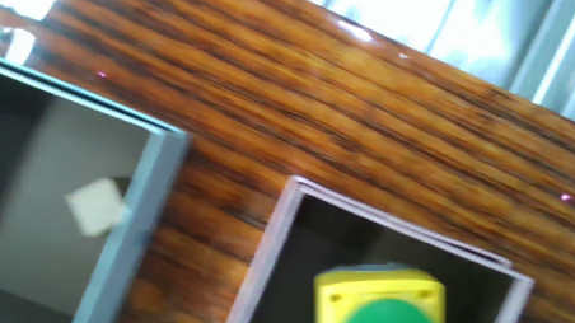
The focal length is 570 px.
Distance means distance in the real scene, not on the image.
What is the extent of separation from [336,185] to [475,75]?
0.122 m

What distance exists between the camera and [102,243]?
1.302 ft

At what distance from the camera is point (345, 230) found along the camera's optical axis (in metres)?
0.388

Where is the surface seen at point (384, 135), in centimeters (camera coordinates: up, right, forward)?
(1.8, 6.8, 39.7)

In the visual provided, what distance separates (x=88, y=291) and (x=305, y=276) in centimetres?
13.8

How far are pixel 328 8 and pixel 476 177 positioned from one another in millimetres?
155

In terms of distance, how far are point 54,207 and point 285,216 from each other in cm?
16.2

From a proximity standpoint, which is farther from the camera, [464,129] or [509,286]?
[464,129]

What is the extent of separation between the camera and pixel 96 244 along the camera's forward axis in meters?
0.397

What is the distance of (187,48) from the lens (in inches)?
15.89

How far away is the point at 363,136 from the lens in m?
0.397

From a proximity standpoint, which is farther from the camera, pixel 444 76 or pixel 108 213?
pixel 444 76

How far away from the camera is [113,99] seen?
40.5 cm

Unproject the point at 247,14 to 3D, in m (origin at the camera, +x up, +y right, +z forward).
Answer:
(0.101, -0.027, 0.402)

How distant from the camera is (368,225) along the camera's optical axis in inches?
15.26

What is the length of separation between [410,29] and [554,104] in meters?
0.112

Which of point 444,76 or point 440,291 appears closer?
point 440,291

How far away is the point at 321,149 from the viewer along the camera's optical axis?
0.398 meters

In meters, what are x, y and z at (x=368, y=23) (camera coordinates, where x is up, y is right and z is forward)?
(0.096, 0.056, 0.400)

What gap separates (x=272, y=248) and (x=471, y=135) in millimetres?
158

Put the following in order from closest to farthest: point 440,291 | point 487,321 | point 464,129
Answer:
point 440,291
point 487,321
point 464,129

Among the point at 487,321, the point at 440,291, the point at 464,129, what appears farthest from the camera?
the point at 464,129

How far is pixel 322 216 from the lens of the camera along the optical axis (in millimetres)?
389
